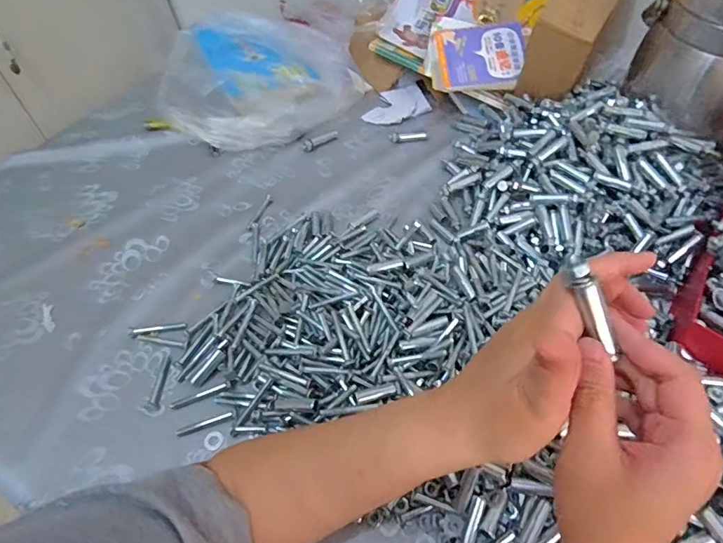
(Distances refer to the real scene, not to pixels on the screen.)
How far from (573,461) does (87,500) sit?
26.3 cm

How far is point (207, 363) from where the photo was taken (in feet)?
1.50

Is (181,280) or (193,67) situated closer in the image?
(181,280)

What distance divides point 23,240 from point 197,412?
0.33m

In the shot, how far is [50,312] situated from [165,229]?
0.15 meters

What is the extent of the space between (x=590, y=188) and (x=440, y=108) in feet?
0.91

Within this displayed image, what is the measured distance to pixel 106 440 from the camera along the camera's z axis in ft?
1.39

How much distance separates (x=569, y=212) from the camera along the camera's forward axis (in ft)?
1.70

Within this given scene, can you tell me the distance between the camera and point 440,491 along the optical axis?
1.244 ft

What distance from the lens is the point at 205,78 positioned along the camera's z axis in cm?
70.8

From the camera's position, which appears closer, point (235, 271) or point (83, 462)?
point (83, 462)

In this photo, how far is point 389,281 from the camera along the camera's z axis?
49.4 cm

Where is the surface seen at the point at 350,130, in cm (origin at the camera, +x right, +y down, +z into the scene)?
(-1.6, -20.4, 67.9)

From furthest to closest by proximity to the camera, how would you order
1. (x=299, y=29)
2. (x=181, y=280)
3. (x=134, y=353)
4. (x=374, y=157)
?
(x=299, y=29)
(x=374, y=157)
(x=181, y=280)
(x=134, y=353)

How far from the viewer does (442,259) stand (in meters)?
0.52

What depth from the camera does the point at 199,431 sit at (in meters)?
0.42

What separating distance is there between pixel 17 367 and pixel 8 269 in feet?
0.45

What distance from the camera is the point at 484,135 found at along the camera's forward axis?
0.64m

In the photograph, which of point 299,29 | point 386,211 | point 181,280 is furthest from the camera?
point 299,29

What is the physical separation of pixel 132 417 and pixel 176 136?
410 millimetres

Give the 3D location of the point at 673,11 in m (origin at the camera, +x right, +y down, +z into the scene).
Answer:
(0.340, -0.283, 0.502)

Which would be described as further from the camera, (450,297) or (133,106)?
(133,106)

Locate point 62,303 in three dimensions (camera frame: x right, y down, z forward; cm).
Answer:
(-32.4, 3.5, 51.9)
